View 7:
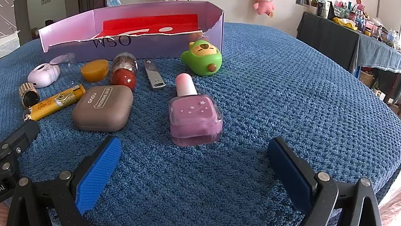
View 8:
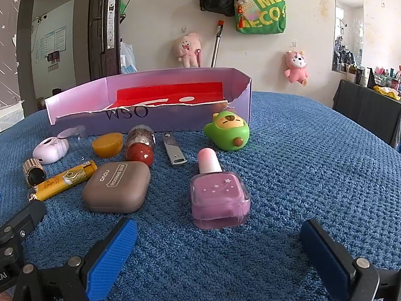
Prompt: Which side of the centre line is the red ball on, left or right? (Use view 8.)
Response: left

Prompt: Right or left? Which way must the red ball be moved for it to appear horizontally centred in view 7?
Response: right

